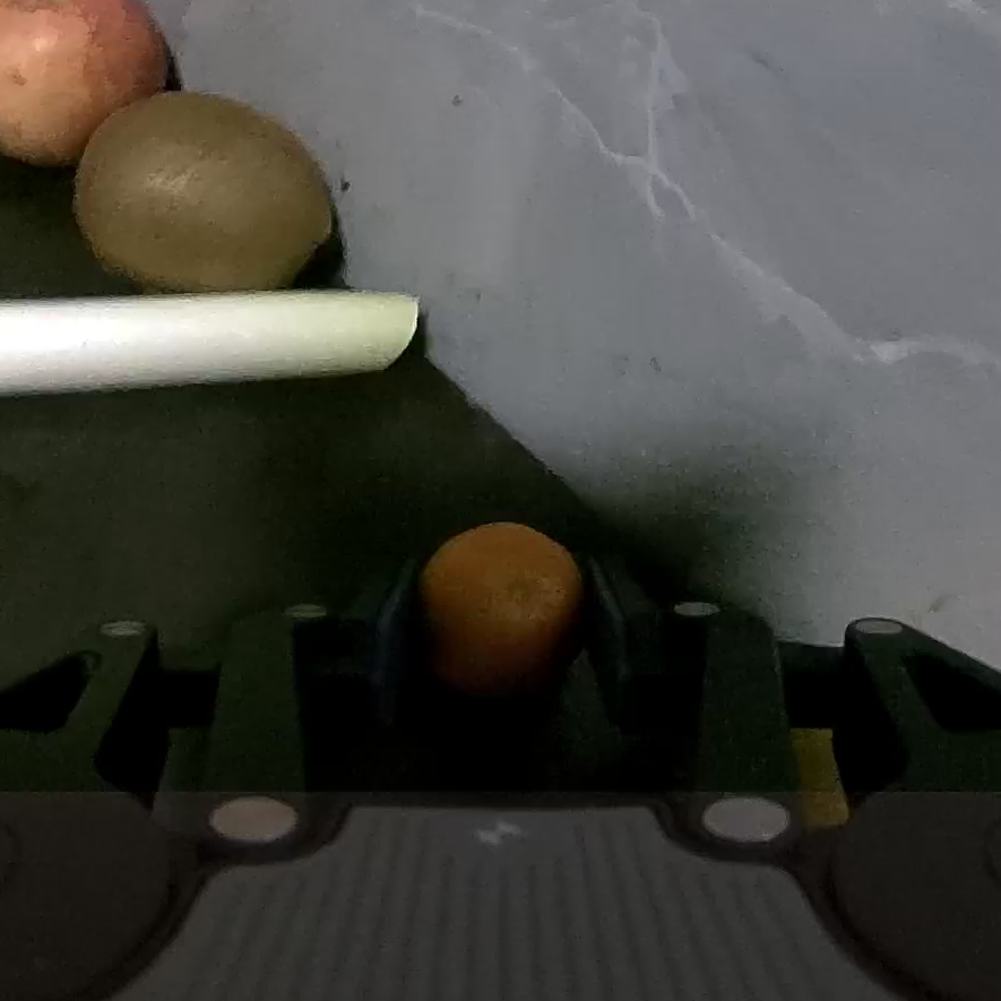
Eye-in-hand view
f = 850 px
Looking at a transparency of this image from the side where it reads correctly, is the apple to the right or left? left
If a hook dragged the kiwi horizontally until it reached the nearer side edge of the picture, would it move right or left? left
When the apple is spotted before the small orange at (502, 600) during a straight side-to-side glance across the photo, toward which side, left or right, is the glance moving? right
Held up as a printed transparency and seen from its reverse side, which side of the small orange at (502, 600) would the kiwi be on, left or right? right
